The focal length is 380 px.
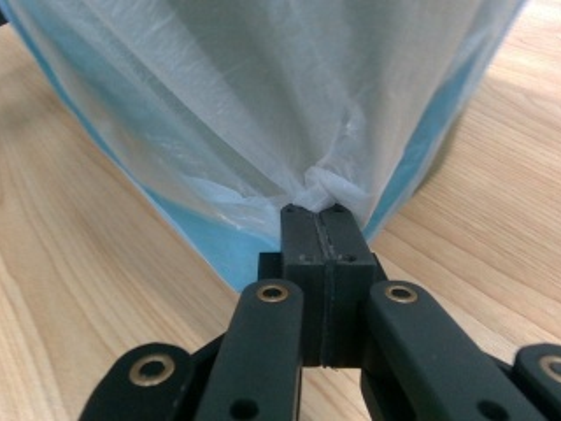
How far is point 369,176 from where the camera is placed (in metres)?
0.121

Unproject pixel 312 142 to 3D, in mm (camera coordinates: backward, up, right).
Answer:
(-117, 21, 10)

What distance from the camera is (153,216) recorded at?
0.187 meters

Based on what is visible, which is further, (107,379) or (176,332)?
(176,332)

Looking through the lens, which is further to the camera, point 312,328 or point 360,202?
point 360,202

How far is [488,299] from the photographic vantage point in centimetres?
13.4

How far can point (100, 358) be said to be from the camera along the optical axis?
145 millimetres

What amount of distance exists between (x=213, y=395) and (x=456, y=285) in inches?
4.58

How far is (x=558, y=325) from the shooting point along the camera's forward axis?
0.409 ft

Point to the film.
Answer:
(260,113)

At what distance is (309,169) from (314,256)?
45 mm

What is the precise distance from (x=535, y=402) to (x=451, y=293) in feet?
0.291

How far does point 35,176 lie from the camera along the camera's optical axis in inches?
8.89

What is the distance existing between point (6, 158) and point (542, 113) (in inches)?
12.29

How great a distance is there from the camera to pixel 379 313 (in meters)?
0.067

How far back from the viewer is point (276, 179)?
0.417 ft

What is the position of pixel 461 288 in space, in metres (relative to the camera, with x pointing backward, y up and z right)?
(-0.138, -0.028, 0.066)

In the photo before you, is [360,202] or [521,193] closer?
[360,202]
